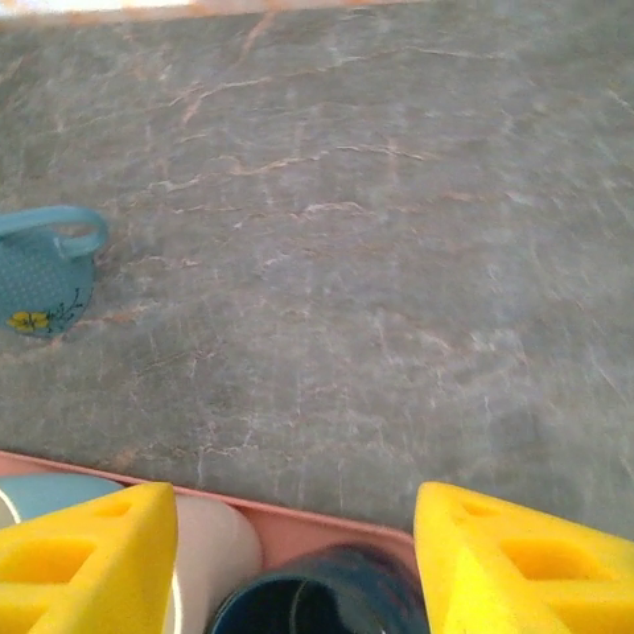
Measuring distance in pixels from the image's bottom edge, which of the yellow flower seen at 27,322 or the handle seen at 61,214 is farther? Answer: the handle
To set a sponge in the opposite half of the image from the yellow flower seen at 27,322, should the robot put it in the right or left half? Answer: right
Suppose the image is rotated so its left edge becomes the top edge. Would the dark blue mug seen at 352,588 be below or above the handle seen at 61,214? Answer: below
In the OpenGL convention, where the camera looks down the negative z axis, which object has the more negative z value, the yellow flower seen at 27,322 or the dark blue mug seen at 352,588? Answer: the yellow flower
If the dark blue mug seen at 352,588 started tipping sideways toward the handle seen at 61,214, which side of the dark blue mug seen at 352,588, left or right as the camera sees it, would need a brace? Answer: left
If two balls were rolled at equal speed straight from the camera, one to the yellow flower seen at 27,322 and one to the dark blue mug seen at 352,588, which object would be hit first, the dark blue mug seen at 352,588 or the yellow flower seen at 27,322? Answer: the dark blue mug
